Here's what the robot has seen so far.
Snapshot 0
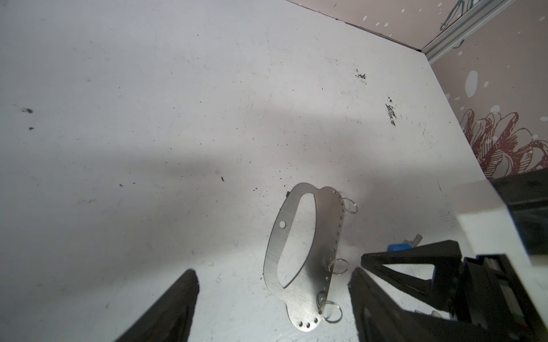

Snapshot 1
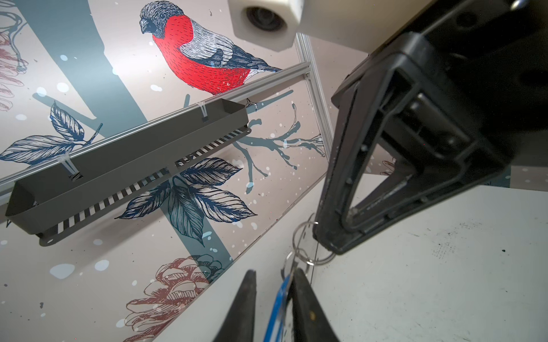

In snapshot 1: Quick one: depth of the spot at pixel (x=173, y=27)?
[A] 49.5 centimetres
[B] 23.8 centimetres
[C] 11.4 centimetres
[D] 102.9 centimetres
A
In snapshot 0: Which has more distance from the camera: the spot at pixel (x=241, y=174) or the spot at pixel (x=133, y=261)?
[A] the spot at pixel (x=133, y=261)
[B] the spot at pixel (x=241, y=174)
B
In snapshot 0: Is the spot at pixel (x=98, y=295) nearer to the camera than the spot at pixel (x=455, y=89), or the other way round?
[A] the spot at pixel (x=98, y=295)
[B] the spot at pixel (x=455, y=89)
A
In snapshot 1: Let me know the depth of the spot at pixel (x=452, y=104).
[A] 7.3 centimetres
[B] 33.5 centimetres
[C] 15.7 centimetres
A
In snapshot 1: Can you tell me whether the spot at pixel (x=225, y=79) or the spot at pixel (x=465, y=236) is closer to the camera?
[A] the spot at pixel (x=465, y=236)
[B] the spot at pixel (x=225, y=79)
A
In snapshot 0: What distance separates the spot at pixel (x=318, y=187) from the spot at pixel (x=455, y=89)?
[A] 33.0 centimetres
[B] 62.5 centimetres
B
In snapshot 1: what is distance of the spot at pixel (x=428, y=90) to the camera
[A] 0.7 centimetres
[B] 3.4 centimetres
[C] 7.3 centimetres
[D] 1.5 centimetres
C
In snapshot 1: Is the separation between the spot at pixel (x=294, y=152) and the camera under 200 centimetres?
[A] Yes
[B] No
A
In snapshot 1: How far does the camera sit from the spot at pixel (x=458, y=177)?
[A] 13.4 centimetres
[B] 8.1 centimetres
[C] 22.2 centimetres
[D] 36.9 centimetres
B
